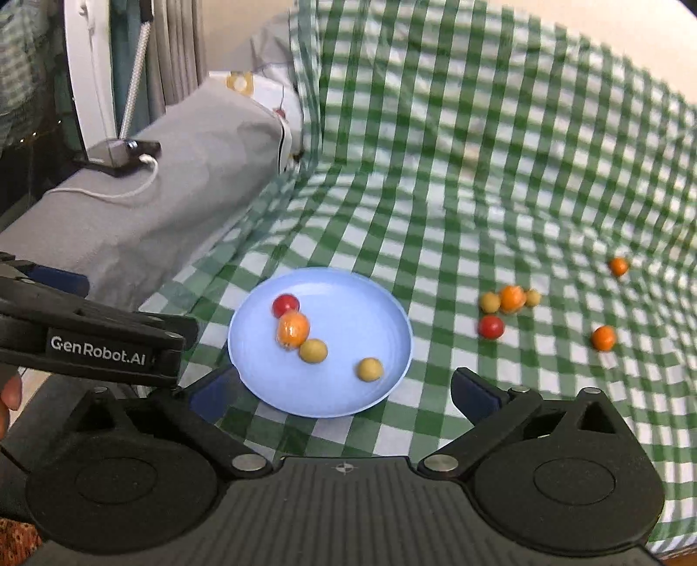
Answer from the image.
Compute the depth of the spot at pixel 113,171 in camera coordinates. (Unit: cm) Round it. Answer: I'd say 30 centimetres.
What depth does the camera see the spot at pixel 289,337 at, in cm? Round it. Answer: It's 33 centimetres away.
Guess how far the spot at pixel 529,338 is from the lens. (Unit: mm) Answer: Maybe 379 millimetres.
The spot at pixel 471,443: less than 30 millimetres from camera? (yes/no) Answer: No
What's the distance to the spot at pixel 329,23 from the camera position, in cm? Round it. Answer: About 51 centimetres.
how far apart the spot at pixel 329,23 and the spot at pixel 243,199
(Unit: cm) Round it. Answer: Best guess: 43 centimetres.
